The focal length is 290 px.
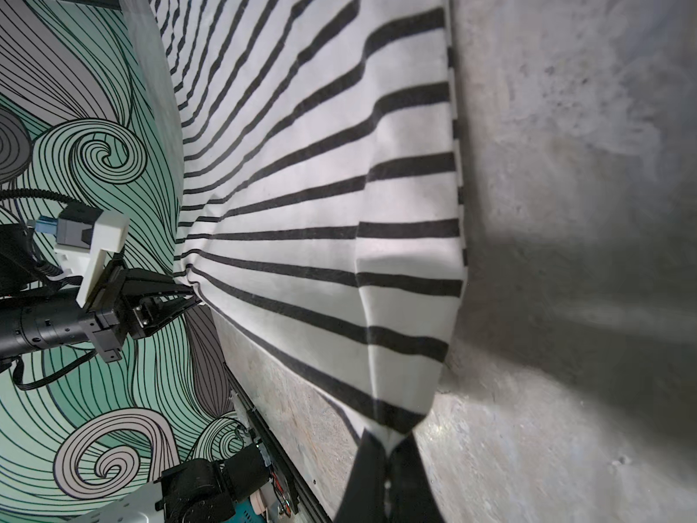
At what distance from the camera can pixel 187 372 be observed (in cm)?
71.5

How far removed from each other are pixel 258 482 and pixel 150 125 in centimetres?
66.6

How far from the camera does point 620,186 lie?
0.059 meters

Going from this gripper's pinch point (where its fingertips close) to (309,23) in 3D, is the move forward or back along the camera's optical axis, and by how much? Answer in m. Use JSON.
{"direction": "forward", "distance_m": 0.022}

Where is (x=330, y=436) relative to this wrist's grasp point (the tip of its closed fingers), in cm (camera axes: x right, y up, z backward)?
(-2.5, -8.7, -15.5)

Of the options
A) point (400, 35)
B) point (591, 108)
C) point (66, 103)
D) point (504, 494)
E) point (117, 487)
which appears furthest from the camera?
point (117, 487)

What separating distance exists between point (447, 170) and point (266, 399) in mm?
423

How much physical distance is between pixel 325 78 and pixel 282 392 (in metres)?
0.317

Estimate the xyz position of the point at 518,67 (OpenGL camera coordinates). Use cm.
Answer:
(4.3, 4.6, -7.0)

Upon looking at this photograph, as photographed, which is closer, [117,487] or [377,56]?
[377,56]

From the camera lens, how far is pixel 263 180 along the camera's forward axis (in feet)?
0.623

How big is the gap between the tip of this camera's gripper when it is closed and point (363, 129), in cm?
9.5

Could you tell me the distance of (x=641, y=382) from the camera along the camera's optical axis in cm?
6.4

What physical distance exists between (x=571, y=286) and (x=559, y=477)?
61 millimetres

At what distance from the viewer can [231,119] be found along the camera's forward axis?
21.8 cm

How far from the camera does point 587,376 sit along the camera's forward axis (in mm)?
74

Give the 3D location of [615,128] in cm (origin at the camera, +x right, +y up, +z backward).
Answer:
(5.8, 2.7, -5.8)

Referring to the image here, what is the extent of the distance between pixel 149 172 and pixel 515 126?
0.755m

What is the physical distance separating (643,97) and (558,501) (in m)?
0.111

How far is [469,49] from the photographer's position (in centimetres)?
7.8

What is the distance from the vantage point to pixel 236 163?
0.230m

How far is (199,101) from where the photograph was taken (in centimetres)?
28.9

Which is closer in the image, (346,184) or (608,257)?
(608,257)

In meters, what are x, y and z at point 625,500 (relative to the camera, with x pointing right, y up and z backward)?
(0.077, -0.062, -0.073)

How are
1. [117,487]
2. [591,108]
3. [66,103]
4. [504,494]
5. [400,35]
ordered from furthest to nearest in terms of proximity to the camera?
[117,487] → [66,103] → [504,494] → [400,35] → [591,108]

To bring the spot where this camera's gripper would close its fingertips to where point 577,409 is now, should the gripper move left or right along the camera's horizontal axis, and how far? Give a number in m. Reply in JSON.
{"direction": "right", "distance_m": 0.055}

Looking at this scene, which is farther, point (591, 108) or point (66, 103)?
point (66, 103)
